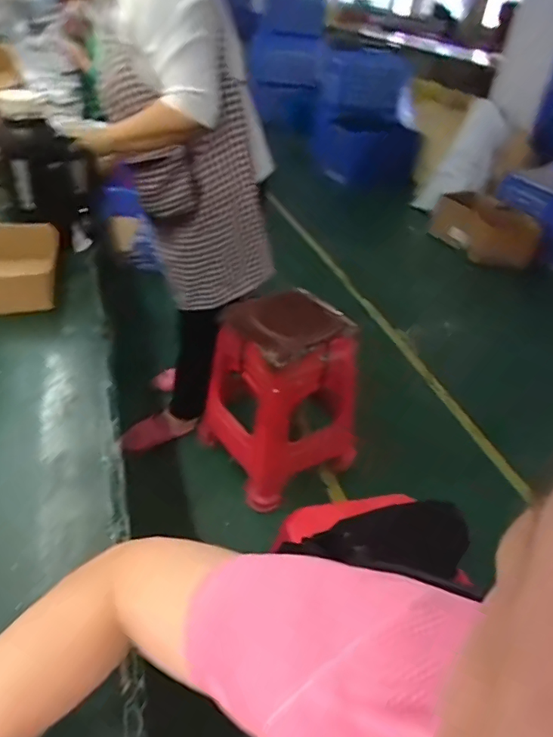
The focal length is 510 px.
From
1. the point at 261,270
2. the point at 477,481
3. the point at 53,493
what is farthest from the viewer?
the point at 477,481

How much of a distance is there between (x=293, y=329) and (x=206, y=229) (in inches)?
13.73

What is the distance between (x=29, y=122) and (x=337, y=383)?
902 mm

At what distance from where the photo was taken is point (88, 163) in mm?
1013

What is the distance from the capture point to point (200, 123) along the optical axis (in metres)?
1.058

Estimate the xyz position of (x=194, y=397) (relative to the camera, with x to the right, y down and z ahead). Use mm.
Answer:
(-272, 96, 1678)

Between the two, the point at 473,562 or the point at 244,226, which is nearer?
the point at 473,562

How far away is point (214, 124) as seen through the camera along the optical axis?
1139 millimetres

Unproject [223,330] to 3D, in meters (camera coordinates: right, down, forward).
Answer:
(-0.141, -0.102, 1.357)

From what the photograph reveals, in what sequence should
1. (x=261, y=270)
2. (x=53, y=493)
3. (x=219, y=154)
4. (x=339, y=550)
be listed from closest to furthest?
(x=53, y=493)
(x=339, y=550)
(x=219, y=154)
(x=261, y=270)

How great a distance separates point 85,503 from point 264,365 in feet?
2.547

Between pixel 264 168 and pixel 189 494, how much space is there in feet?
3.061

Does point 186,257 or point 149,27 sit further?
point 186,257

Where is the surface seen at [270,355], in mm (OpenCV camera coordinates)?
(-14, -32, 1237)

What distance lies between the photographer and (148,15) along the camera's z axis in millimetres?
1046

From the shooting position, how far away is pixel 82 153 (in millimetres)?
998

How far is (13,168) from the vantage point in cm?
93.9

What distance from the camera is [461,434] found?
1.739 metres

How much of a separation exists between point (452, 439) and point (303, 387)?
0.669m

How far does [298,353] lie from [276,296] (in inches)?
6.97

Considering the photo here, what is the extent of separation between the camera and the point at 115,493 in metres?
0.579

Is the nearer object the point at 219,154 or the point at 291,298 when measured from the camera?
the point at 219,154

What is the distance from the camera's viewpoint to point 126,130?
1126mm
